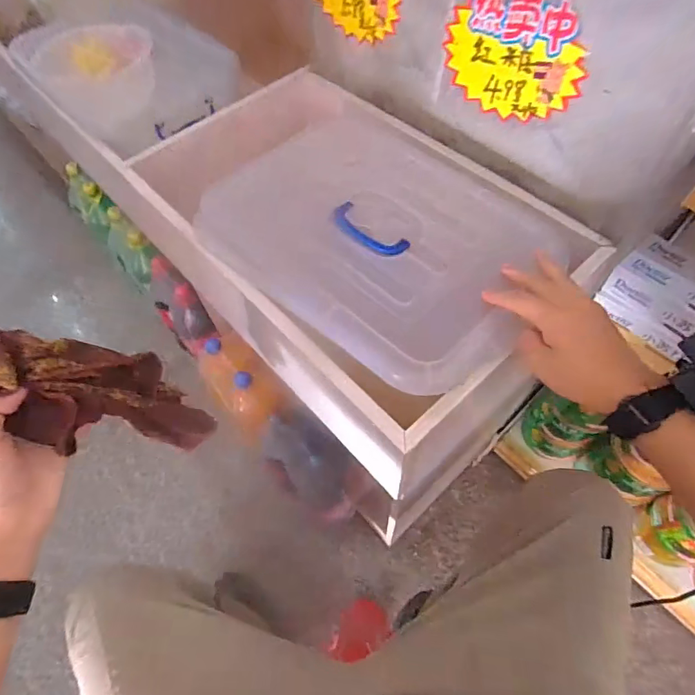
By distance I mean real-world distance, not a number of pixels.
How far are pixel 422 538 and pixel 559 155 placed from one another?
2.819 feet

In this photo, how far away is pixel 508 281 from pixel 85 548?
1125 millimetres

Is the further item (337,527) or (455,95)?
(337,527)

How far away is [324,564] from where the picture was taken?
1060 millimetres

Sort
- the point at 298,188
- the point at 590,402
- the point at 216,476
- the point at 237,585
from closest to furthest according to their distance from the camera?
1. the point at 590,402
2. the point at 298,188
3. the point at 237,585
4. the point at 216,476

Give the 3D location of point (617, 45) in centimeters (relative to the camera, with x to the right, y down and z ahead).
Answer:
(23.9, -26.7, 39.3)

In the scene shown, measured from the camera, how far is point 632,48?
0.385 metres

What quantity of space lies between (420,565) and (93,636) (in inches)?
27.62

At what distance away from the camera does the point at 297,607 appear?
104.5cm

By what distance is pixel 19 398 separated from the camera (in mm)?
327

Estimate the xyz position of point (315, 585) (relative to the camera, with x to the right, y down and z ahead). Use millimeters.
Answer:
(-76, 565, 1053)

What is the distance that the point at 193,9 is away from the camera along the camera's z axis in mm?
1045

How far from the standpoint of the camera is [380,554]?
1030mm

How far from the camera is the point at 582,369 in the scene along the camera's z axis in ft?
1.181

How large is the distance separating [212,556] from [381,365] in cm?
91.9

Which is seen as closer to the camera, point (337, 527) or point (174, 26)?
point (174, 26)

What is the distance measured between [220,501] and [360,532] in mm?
362

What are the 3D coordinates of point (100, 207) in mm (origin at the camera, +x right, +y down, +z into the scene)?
(-617, -350, 1107)

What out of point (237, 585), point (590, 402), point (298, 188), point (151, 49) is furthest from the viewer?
point (237, 585)

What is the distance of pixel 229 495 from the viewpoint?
1.127m

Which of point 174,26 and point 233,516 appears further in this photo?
point 233,516

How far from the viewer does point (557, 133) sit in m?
0.476

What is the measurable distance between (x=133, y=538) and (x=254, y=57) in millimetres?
1249
